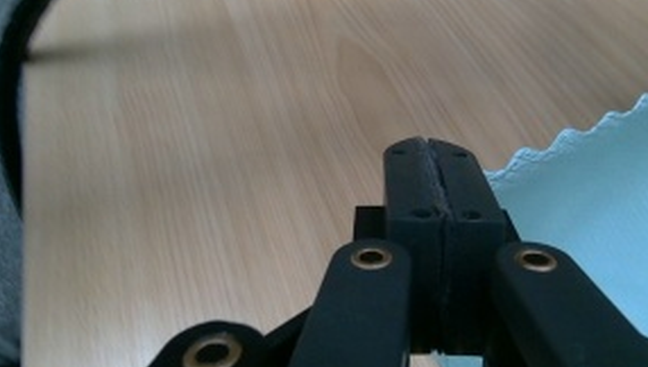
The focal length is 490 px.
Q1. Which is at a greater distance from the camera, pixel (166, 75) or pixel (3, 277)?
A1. pixel (3, 277)

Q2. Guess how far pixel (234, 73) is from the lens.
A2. 0.226 metres

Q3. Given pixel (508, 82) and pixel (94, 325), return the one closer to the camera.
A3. pixel (94, 325)

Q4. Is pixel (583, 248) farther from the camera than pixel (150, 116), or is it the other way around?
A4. pixel (150, 116)

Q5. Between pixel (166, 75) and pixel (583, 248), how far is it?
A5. 0.188 metres

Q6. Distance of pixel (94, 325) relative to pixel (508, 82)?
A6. 0.188 metres

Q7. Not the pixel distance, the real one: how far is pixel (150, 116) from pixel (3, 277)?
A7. 0.860 metres

